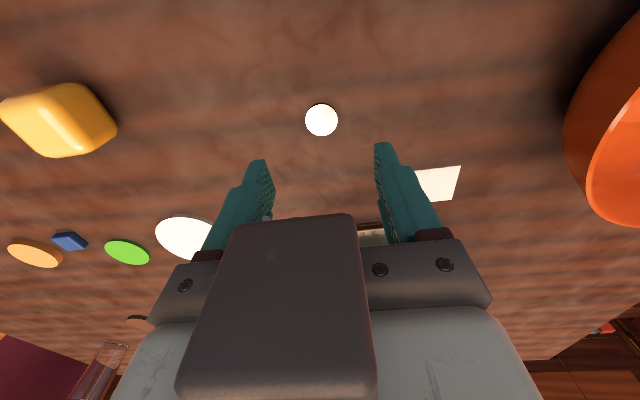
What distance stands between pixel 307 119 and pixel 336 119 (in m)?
0.03

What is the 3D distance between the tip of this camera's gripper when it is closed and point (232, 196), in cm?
6.1

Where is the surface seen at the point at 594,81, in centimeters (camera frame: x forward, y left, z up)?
(15.6, -18.4, 7.9)

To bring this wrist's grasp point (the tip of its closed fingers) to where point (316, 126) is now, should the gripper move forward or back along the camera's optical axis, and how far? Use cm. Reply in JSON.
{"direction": "forward", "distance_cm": 6.3}

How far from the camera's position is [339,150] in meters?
0.24

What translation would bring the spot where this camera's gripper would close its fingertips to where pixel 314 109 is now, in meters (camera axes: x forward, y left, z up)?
(0.053, 0.006, 0.061)

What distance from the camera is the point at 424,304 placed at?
59mm

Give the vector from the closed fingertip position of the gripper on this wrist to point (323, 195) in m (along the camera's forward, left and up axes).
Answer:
(0.125, -0.003, -0.015)

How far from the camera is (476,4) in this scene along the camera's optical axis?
165 mm

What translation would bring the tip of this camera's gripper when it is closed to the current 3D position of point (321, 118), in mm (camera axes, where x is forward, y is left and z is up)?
(58, -1, 54)

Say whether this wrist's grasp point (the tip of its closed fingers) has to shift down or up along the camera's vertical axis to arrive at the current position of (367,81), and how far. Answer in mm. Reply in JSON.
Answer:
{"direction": "up", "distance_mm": 80}

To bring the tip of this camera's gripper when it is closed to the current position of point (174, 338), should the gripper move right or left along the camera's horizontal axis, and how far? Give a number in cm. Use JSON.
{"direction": "left", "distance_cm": 3.9}

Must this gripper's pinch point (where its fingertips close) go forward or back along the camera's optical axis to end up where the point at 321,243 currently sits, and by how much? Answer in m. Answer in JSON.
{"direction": "back", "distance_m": 0.107}

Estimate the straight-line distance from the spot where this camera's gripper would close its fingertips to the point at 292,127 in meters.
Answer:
0.09

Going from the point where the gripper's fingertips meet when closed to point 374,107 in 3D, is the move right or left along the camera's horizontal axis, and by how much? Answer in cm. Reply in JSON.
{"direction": "right", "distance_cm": 4.9}

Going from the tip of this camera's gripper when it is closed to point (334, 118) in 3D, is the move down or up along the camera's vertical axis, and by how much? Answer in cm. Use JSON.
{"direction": "up", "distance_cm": 5.4}

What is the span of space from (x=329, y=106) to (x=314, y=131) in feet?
0.09

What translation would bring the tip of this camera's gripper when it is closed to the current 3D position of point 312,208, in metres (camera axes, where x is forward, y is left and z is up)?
(0.140, 0.010, -0.032)

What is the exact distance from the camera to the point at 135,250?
13.75 inches

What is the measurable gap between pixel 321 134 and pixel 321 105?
0.03m
